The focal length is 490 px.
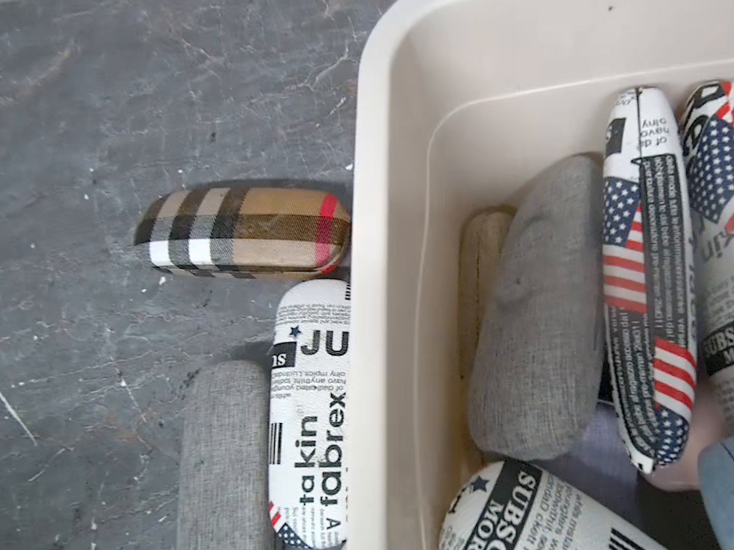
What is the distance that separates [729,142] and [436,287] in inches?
5.47

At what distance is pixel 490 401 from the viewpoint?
19.7 centimetres

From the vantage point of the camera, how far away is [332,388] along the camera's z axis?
317 millimetres

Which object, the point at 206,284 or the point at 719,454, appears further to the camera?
the point at 206,284

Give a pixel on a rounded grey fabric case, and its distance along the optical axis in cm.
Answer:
[538,319], 20.1 cm

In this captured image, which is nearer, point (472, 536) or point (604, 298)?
point (472, 536)

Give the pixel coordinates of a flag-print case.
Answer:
[646, 280]

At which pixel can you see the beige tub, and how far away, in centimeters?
[379,265], 17.2 centimeters

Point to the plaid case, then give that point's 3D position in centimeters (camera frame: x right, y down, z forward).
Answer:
(246, 232), at (-7.9, -2.6, 37.0)

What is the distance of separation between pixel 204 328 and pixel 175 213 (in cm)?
8.1

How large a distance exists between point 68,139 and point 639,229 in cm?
49.8

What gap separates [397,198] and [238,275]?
0.230 m

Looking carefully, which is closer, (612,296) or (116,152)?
(612,296)

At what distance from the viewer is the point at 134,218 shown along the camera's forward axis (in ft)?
1.505

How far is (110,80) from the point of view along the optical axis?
52.2 cm

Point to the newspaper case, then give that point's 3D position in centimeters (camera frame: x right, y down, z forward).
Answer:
(315, 419), at (-3.0, 8.4, 31.1)

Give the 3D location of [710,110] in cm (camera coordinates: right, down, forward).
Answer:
(15.0, -6.8, 19.7)

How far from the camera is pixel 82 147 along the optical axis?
505mm

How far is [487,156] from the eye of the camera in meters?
0.269

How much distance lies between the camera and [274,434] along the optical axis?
0.315 m

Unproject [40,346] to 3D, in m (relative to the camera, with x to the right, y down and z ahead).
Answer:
(-0.249, 0.056, 0.445)

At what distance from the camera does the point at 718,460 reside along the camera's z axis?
15.4cm
